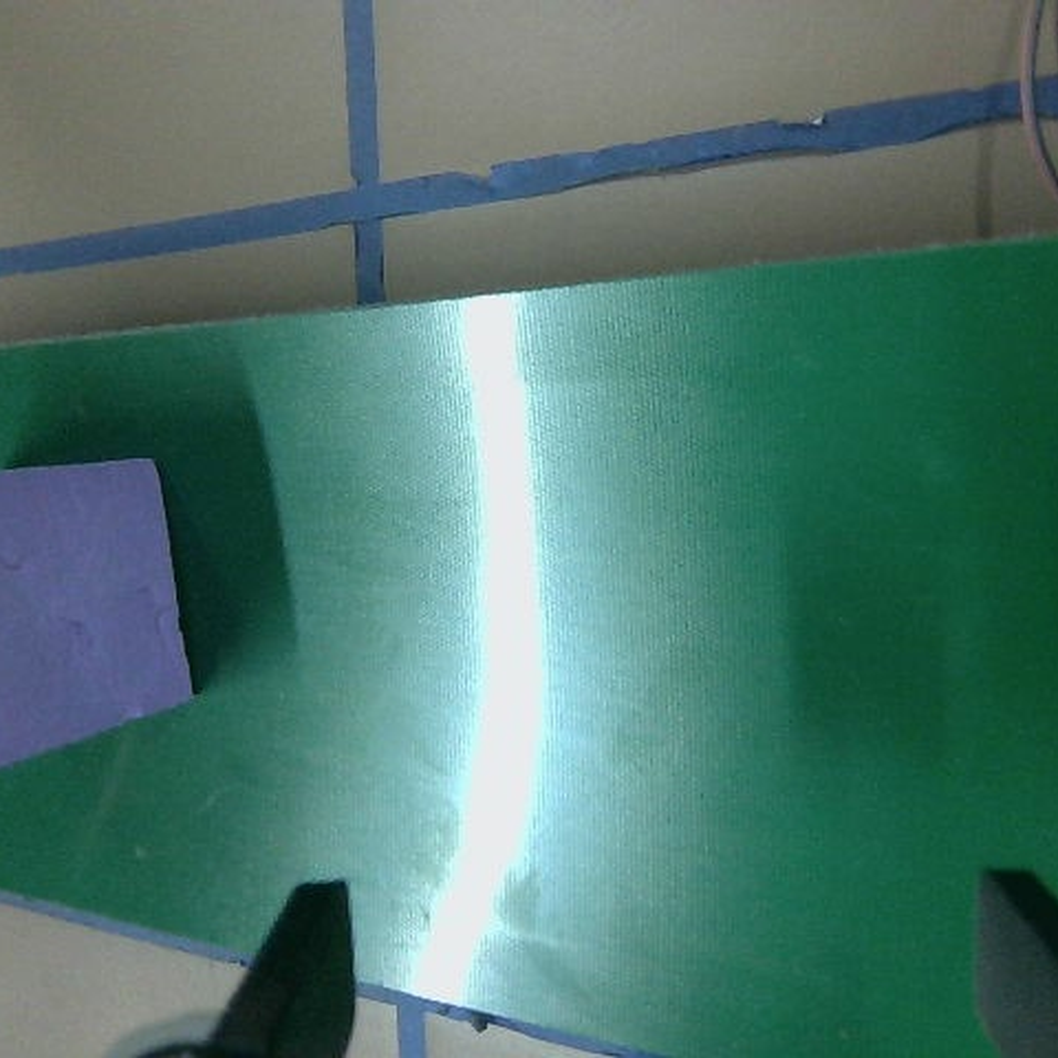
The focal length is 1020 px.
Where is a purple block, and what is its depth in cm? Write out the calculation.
Position in the image: (27, 618)
Opposite edges: (8, 472), (34, 751)
Size in the image = sqrt((34 - 8)^2 + (751 - 472)^2) = 280 px
True size: about 5.8 cm
Distance from the camera = focal length * true size / size in the image = 1020 * 5.8 / 280 = 21.1 cm
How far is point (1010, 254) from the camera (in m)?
0.161
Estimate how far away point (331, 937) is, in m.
0.134
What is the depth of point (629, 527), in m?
0.194
